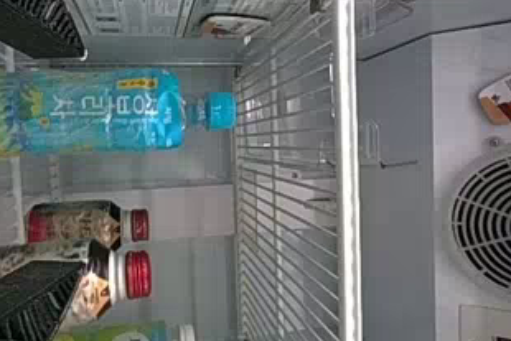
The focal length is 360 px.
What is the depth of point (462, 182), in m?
0.420
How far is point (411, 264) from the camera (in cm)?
47.7
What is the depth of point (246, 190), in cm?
53.7
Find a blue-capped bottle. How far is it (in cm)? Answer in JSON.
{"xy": [84, 112], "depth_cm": 24.8}
